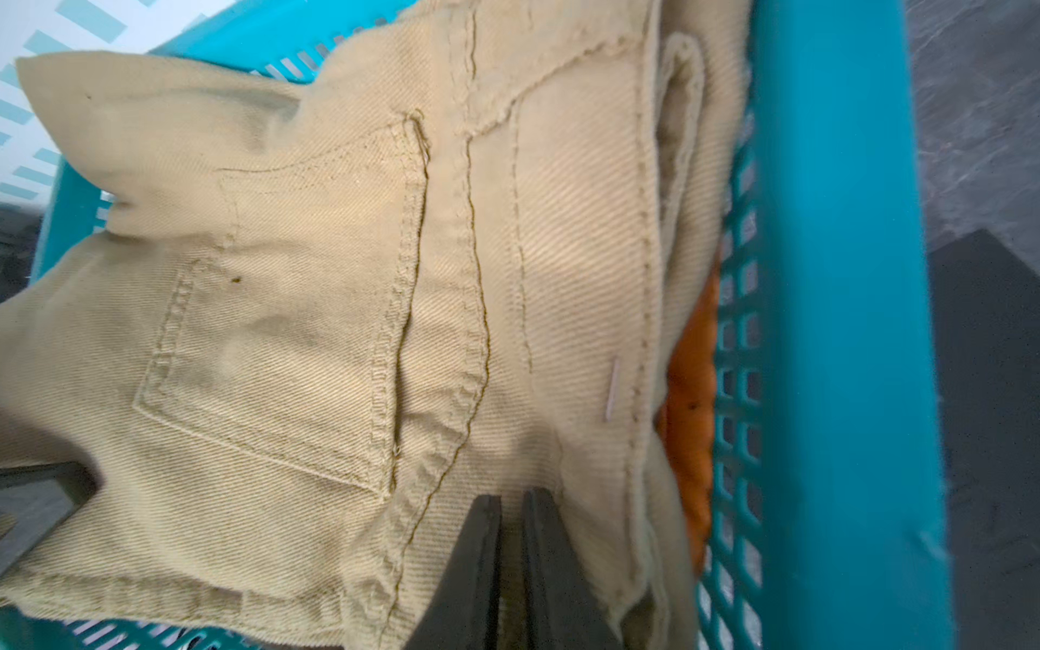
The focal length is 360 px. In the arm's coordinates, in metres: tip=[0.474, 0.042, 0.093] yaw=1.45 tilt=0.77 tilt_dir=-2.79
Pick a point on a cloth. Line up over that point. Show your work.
Cloth: at (363, 323)
Where the gripper would land: (514, 526)
Gap right in the image ≈ -0.064 m
Gap up in the image ≈ 0.056 m
Image right, in the arm's axes = (cos(yaw), sin(yaw)) = (cos(1.45), sin(1.45)) = (0.121, 0.993)
Image up, in the arm's axes = (-sin(yaw), cos(yaw)) = (-0.993, 0.121)
Move = gap right × image right + gap up × image up = -0.064 × (0.121, 0.993) + 0.056 × (-0.993, 0.121) = (-0.063, -0.057) m
New position = tip + move = (0.474, 0.042) + (-0.063, -0.057) = (0.411, -0.015) m
Length of the move = √((-0.063)² + (-0.057)²) = 0.085 m
Lined up to begin with (within 0.02 m)? 0.085 ≥ 0.02, so no
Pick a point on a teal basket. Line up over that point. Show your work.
Teal basket: at (803, 348)
Where the gripper would land: (514, 526)
Gap right in the image ≈ 0.061 m
Gap up in the image ≈ 0.039 m
Image right, in the arm's axes = (cos(yaw), sin(yaw)) = (cos(1.45), sin(1.45)) = (0.121, 0.993)
Image up, in the arm's axes = (-sin(yaw), cos(yaw)) = (-0.993, 0.121)
Move = gap right × image right + gap up × image up = 0.061 × (0.121, 0.993) + 0.039 × (-0.993, 0.121) = (-0.031, 0.065) m
New position = tip + move = (0.474, 0.042) + (-0.031, 0.065) = (0.443, 0.107) m
Length of the move = √((-0.031)² + 0.065²) = 0.072 m
Lined up to begin with (within 0.02 m)? 0.072 ≥ 0.02, so no
